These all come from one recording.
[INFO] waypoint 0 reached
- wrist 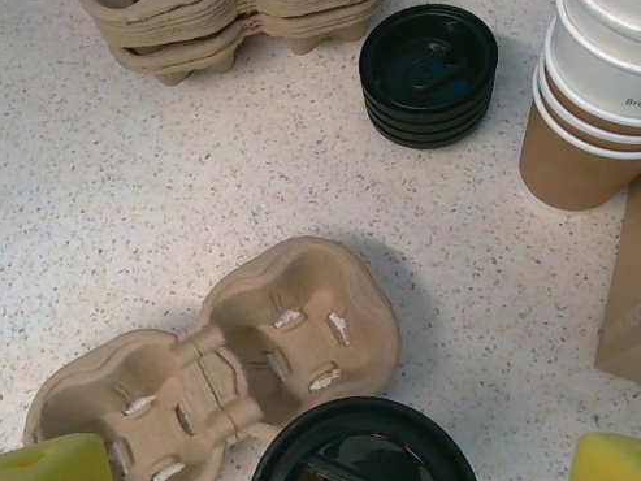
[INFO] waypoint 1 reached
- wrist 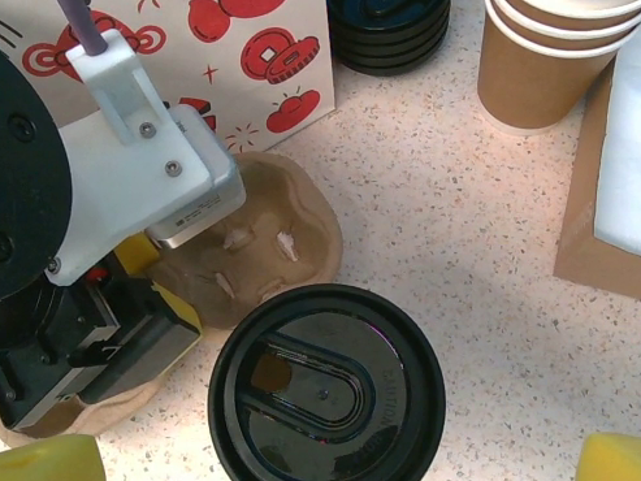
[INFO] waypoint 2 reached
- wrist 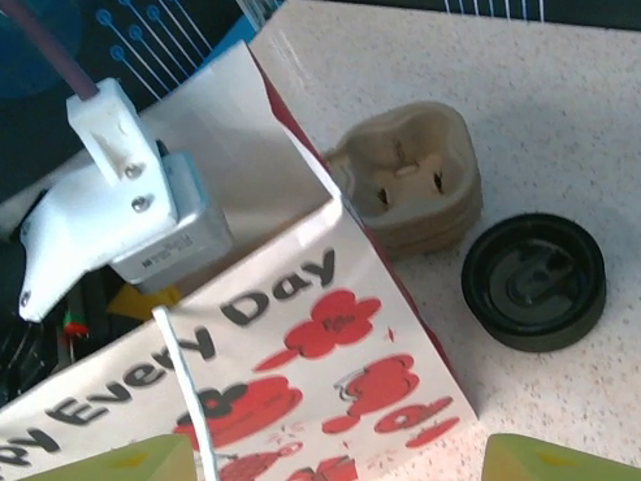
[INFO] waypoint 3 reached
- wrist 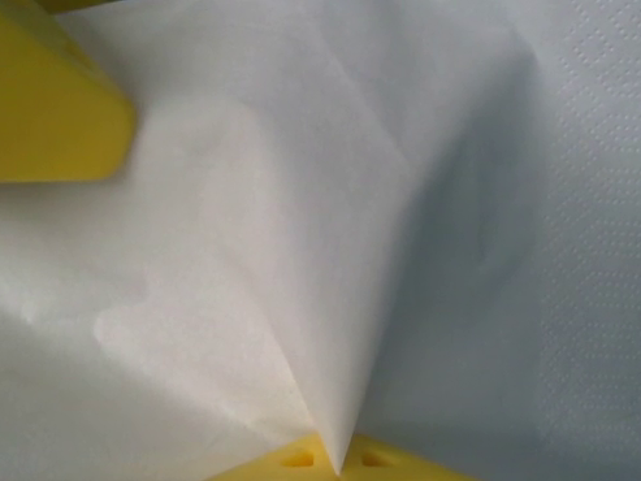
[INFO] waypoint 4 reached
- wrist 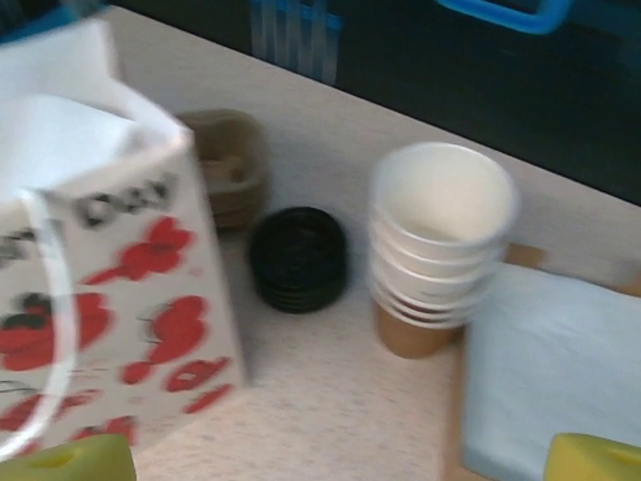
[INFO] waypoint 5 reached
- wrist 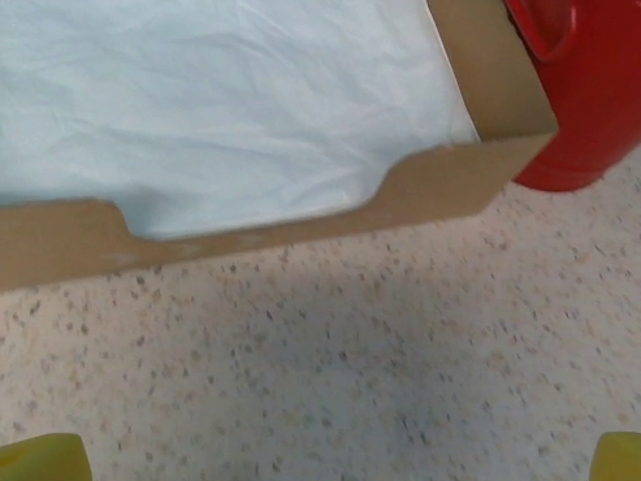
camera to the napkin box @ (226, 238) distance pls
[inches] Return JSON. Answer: {"result_in": 7.0}
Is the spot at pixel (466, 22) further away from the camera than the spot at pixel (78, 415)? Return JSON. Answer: {"result": true}
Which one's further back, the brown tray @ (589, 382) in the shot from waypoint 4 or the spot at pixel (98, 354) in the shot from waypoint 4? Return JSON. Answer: {"result": "brown tray @ (589, 382) in the shot from waypoint 4"}
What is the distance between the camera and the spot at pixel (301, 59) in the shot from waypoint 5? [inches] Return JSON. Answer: {"result_in": 8.0}
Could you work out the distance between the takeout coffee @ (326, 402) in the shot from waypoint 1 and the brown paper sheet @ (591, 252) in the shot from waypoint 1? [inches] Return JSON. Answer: {"result_in": 7.0}
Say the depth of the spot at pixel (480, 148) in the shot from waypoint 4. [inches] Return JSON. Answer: {"result_in": 24.0}
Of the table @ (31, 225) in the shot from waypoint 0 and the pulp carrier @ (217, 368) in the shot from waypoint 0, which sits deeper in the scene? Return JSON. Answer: {"result": "table"}
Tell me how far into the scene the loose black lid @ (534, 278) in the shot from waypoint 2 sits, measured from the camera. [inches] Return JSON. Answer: {"result_in": 13.6}
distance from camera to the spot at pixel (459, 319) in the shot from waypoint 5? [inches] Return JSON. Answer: {"result_in": 7.8}
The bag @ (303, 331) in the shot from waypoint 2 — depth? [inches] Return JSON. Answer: {"result_in": 7.7}
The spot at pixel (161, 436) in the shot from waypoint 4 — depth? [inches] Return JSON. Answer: {"result_in": 15.3}
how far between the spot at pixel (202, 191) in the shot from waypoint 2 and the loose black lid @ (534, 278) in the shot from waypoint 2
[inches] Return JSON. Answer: {"result_in": 9.9}
